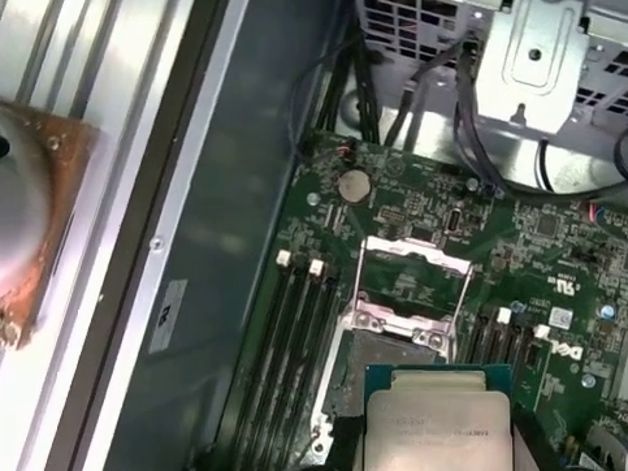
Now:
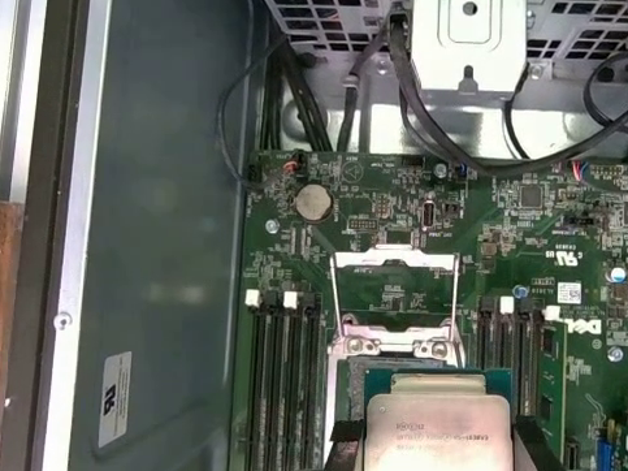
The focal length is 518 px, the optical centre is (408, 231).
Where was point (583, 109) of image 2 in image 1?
[610, 159]
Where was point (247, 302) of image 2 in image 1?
[278, 261]
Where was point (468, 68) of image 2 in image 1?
[521, 105]
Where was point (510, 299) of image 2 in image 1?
[507, 312]
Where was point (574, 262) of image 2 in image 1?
[571, 291]
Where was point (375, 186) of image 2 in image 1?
[411, 184]
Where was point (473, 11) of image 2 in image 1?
[537, 57]
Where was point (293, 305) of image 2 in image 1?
[317, 272]
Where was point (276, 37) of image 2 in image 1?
[354, 32]
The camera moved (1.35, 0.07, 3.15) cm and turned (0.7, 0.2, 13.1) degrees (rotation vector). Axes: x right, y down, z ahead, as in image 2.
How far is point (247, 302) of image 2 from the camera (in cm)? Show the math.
Match in image 1: (278, 261)
Lens distortion: small
Without the rotation = (278, 261) rotated by (-0.7, -0.2, -13.1) degrees = (287, 296)
Shift in x = 287 - 247 = 40 px
Pixels from centre = 287 - 408 = -121 px
Depth = (focal length · move right - pixels from centre · move ahead) / shift = (518 · 1.35 - (-121) · 3.15) / 40 = (699.3 - (-381.15)) / 40 = 1080.45 / 40 = 27.0 cm
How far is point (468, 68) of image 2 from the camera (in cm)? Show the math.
Match in image 1: (521, 105)
Lens distortion: small
Without the rotation = (521, 105) rotated by (-0.7, -0.2, -13.1) degrees = (488, 90)
Shift in y = 90 - 68 = 22 px
Pixels from centre = 90 - 231 = -141 px
Depth = (focal length · move down - pixels from centre · move ahead) / shift = (518 · 0.07 - (-141) · 3.15) / 22 = (36.26 - (-444.15)) / 22 = 480.41 / 22 = 21.8 cm
